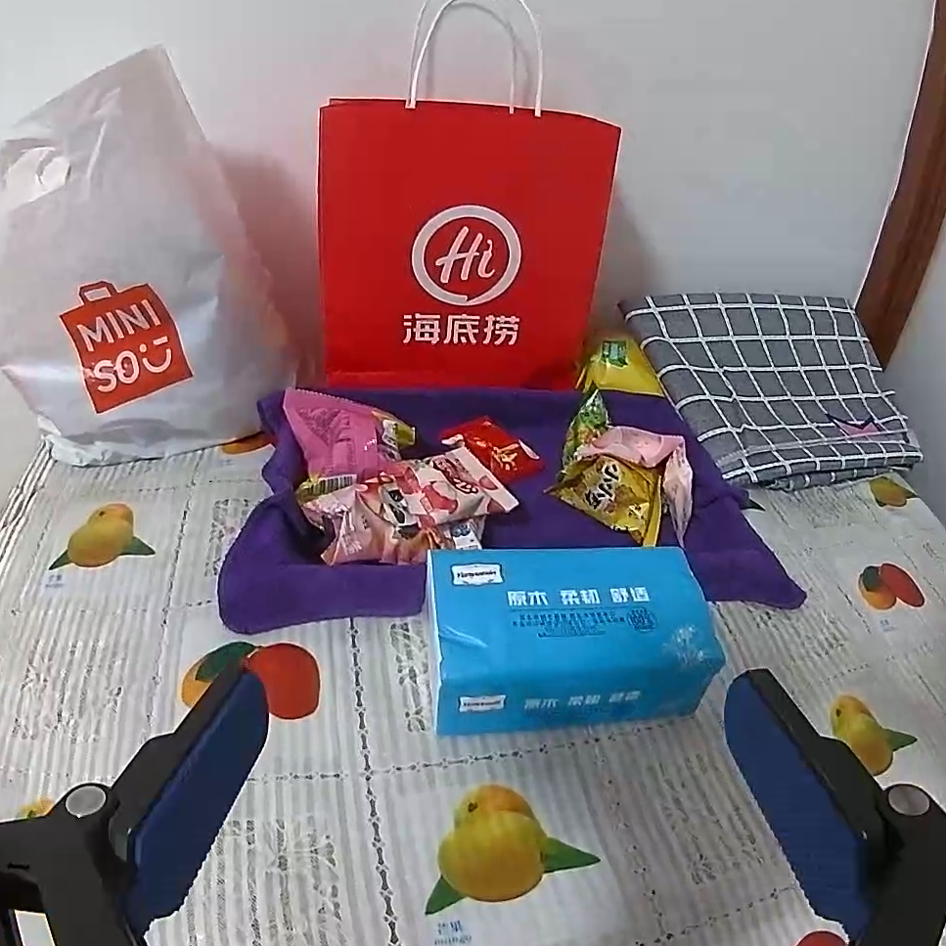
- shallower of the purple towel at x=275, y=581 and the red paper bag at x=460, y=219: the purple towel
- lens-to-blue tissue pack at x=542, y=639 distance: 29.3 centimetres
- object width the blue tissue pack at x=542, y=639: 9.9 centimetres
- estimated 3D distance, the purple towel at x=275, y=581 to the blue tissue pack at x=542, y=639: 15.8 centimetres
